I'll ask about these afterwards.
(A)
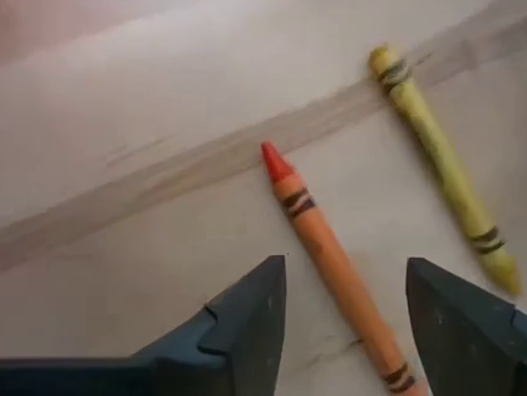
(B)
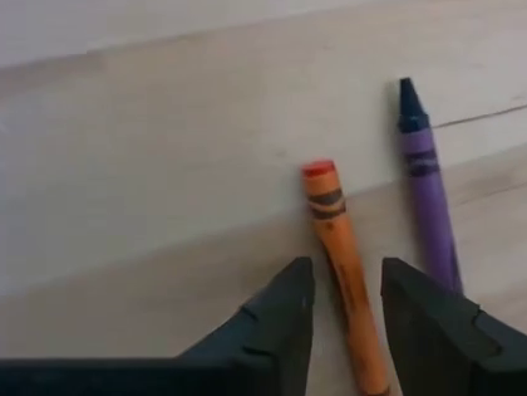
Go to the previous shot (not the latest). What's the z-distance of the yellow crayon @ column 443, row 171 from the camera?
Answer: Roughly 12.8 centimetres
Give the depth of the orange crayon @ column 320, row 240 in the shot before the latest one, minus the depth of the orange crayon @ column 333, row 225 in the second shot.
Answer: 2.3 centimetres
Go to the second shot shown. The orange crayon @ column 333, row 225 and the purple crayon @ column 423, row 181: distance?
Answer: Roughly 2.8 centimetres
